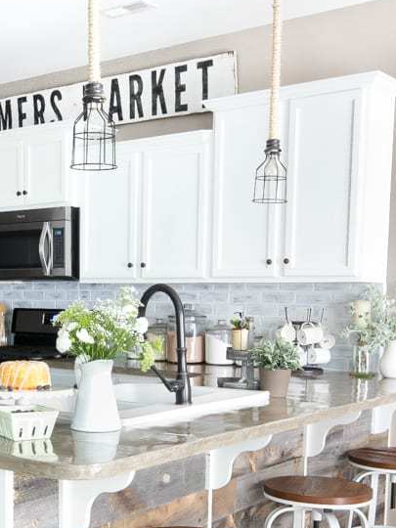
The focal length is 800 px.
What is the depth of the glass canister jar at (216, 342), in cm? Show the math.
Endpoints: (215, 324), (219, 365)
True size ≈ 23.0 cm
Size in pixels = √((219 − 215)² + (365 − 324)²) = 41 px
Distance from the camera = focal length × true size / size in pixels = 800 × 23.0 / 41 = 448.8 cm
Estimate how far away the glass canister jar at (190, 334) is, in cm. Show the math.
Endpoints: (190, 303), (187, 364)
True size ≈ 34.9 cm
Size in pixels = √((190 − 187)² + (364 − 303)²) = 61 px
Distance from the camera = focal length × true size / size in pixels = 800 × 34.9 / 61 = 457.7 cm
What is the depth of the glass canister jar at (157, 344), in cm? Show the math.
Endpoints: (155, 321), (156, 362)
True size ≈ 24.8 cm
Size in pixels = √((156 − 155)² + (362 − 321)²) = 41 px
Distance from the camera = focal length × true size / size in pixels = 800 × 24.8 / 41 = 483.9 cm
